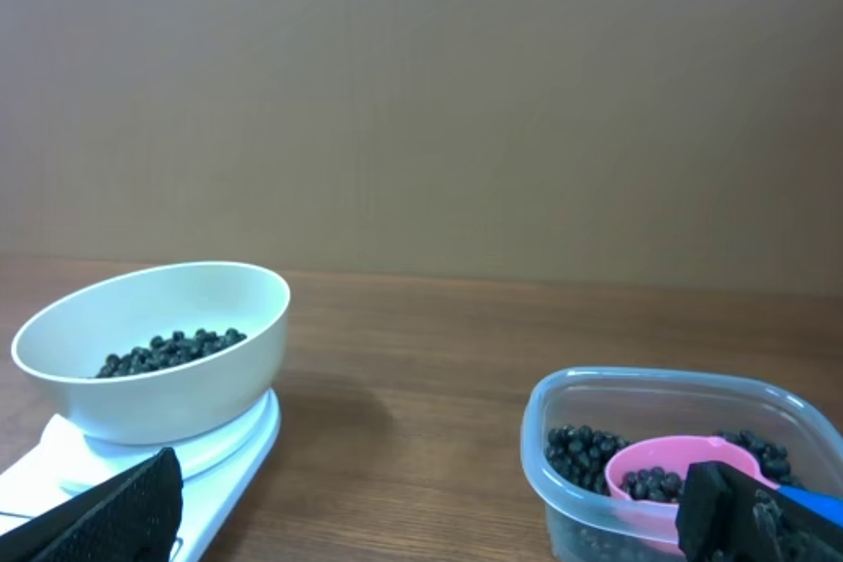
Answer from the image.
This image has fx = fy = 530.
**Along the gripper's pointing direction, how far is the fingertip plane from the scale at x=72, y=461? No need to be exact.**
18 centimeters.

**Sideways distance, fingertips to the pink scoop? No need to be exact.**
13 centimeters right.

**how far ahead of the gripper tips is the bowl at x=156, y=407 along its axis
No need to be exact.**
17 centimeters.

**how much left or right till im lined up with the scale
No need to be exact.**
23 centimeters left.

**Would the gripper have to move left or right to meet the bowl at x=156, y=407?**
Left.

**How far ahead of your fingertips is the pink scoop, counting only the way the gripper faces? No need to be exact.**
17 centimeters.

